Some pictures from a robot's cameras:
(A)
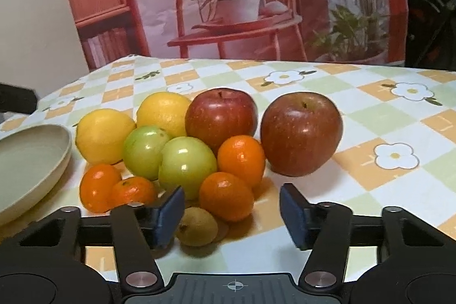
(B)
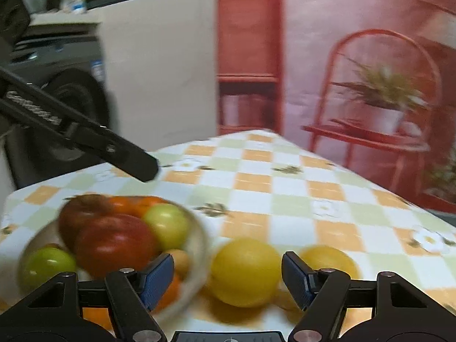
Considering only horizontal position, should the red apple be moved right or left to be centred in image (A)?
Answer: left
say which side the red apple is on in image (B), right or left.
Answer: left
